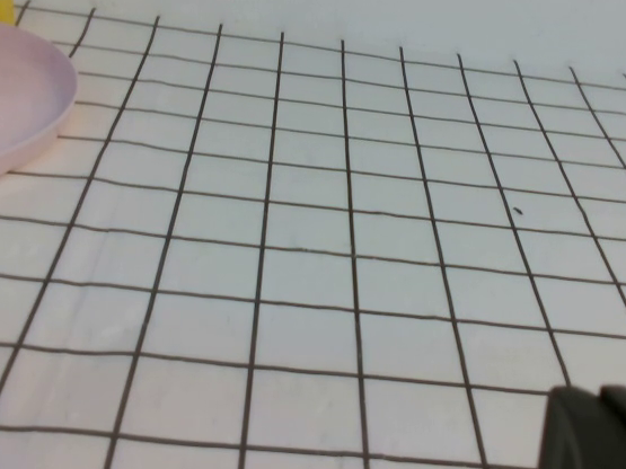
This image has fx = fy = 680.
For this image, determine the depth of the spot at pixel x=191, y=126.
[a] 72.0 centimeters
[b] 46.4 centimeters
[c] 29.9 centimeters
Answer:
[b]
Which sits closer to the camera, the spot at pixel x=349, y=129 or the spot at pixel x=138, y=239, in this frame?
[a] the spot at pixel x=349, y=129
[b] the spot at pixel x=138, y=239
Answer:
[b]
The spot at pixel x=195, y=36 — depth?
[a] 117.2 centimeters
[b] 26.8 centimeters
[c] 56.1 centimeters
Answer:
[c]
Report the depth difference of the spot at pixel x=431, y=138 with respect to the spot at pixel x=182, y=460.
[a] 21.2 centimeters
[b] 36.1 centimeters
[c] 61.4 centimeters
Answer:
[a]
